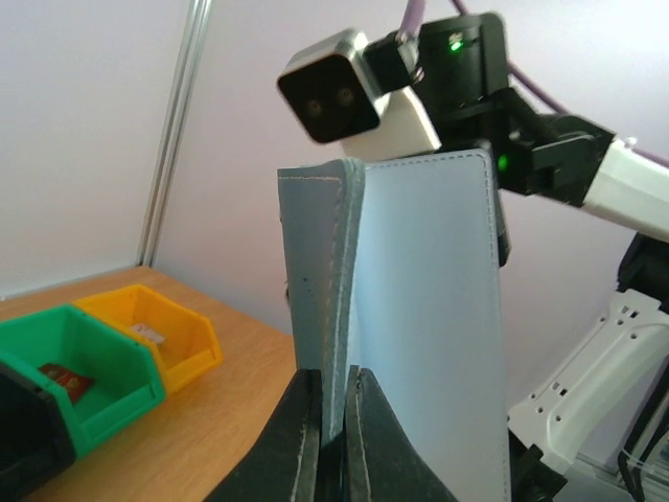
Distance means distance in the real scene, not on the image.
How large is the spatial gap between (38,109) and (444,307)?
688mm

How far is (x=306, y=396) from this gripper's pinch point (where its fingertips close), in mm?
20

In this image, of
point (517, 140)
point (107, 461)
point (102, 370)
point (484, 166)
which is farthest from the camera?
point (102, 370)

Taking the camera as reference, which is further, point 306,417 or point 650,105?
point 650,105

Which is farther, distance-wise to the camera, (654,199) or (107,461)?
(107,461)

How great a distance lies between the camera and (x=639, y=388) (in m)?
0.67

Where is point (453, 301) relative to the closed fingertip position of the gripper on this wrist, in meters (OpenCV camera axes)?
(0.049, -0.012, 0.072)

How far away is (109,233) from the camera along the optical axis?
819mm

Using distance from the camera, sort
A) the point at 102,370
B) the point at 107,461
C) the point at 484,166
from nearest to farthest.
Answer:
the point at 484,166
the point at 107,461
the point at 102,370

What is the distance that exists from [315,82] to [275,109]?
0.64 metres

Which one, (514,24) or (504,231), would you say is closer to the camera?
(504,231)

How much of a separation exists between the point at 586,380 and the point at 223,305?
64.5 centimetres

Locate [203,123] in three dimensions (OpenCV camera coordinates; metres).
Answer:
(-0.265, -0.257, 0.845)

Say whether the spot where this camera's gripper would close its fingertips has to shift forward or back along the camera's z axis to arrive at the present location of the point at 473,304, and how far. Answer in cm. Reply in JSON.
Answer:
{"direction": "forward", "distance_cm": 7.1}

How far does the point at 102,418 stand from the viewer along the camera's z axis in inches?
16.71

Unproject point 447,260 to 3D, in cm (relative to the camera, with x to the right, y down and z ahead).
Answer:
(4.8, 0.5, 16.8)

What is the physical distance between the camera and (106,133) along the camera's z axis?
0.73 metres

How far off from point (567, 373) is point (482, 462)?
31.1 cm

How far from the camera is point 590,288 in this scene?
66.2 cm

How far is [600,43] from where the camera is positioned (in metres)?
0.60

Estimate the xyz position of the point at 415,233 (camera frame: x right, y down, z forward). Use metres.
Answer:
(0.034, -0.006, 0.167)

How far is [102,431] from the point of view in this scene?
16.54 inches

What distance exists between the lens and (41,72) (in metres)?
0.59

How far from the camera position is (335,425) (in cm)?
7.9

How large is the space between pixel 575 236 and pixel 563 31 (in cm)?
31.5

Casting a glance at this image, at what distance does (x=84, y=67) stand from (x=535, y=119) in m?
0.68

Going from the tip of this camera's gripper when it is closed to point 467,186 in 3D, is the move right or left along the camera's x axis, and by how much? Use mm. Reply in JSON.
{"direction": "right", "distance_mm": 56}
